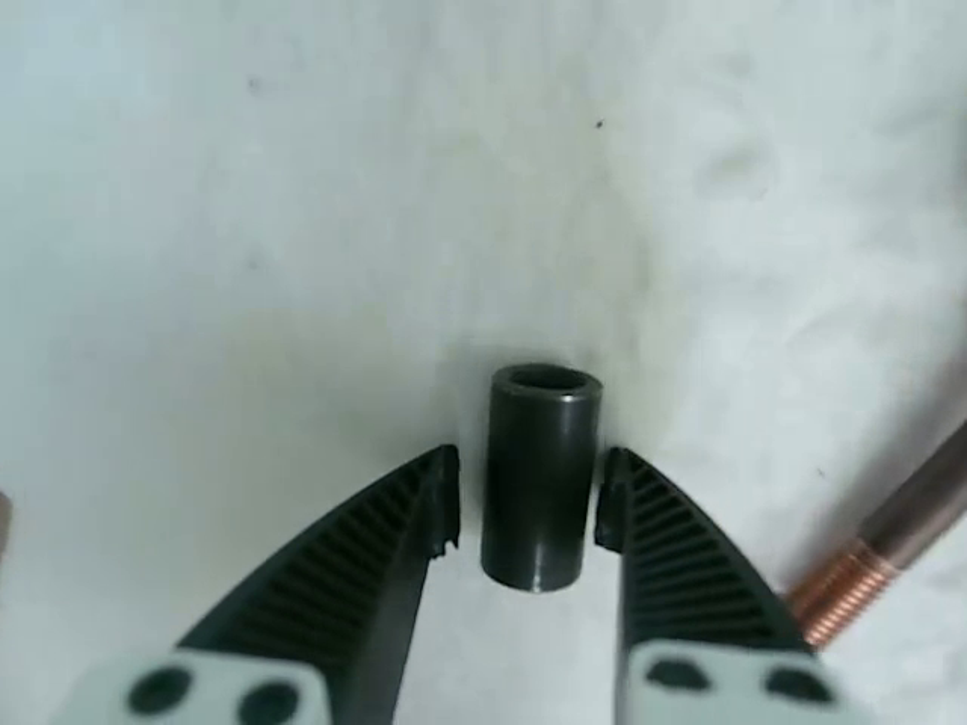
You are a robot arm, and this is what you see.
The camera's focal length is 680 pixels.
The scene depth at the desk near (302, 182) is 12 centimetres.
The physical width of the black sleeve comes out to 2 centimetres.
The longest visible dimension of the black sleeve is 4 centimetres.
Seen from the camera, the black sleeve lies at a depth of 12 centimetres.
